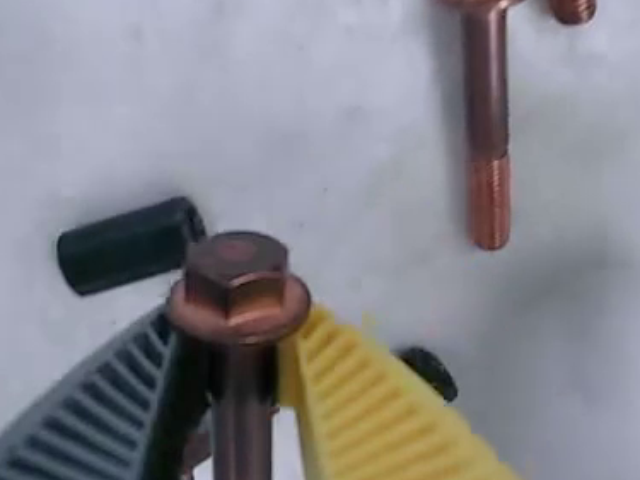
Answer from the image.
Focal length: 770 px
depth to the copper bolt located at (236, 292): 114 mm
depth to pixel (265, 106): 190 mm
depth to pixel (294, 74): 186 mm
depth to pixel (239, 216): 203 mm
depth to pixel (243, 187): 199 mm
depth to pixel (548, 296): 218 mm
